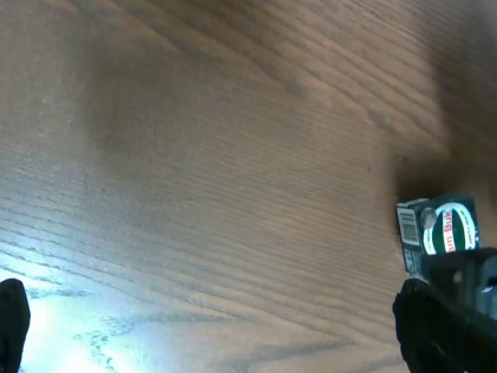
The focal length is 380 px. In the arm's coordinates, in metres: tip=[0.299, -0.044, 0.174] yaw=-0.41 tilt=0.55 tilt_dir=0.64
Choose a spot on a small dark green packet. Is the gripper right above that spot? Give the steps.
Small dark green packet: pixel (437, 220)
Going straight down, the gripper lands at: (131, 218)
Error right in the picture ≈ 0.242 m
Error up in the picture ≈ -0.005 m
Picture right, in the arm's axes = (cos(yaw), sin(yaw)) = (cos(-0.41), sin(-0.41)) = (0.917, -0.399)
Picture up, in the arm's axes = (-sin(yaw), cos(yaw)) = (0.399, 0.917)
Move = error right · picture right + error up · picture up = 0.242 · (0.917, -0.399) + (-0.005) · (0.399, 0.917) = (0.220, -0.101) m
Goal = tip + move = (0.299, -0.044) + (0.220, -0.101) = (0.519, -0.145) m
Length of the move = √(0.220² + (-0.101)²) = 0.242 m
Lined up (within 0.02 m)? 0.242 ≥ 0.02, so no
